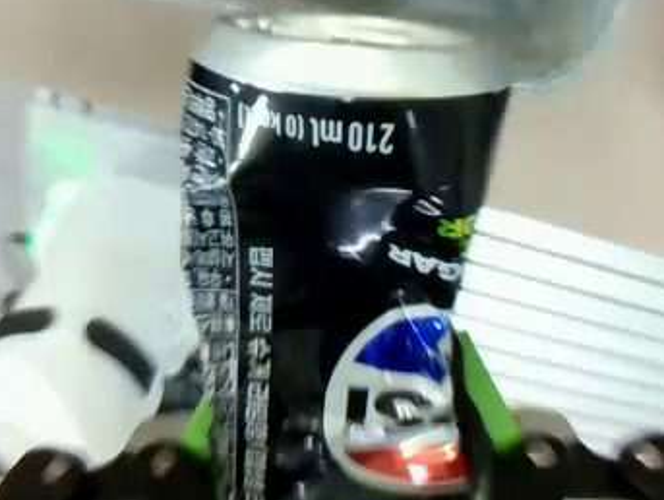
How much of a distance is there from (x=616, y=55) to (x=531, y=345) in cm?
36.5

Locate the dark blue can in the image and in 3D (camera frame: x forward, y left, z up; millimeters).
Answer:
(343, 293), at (104, -2, -6)

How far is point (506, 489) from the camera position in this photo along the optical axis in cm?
9.9

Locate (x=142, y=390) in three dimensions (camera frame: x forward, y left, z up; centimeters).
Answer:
(42.1, 11.7, -8.9)

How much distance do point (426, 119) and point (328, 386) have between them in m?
0.043

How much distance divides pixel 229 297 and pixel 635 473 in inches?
2.72

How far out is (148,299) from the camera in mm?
458

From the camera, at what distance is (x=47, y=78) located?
0.364 meters

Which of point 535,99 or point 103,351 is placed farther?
point 103,351

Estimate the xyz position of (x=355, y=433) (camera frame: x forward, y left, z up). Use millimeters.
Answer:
(111, -4, -29)

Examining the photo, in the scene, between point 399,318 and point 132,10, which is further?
point 132,10

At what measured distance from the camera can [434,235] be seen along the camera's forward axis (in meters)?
0.104

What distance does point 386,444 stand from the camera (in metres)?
0.112

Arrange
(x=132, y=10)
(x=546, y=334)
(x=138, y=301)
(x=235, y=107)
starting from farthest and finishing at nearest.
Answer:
(x=546, y=334) → (x=138, y=301) → (x=132, y=10) → (x=235, y=107)

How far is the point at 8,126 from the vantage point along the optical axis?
1.418 meters

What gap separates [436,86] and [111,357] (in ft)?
1.157

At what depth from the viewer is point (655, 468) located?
100 millimetres

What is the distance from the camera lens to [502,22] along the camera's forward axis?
290mm
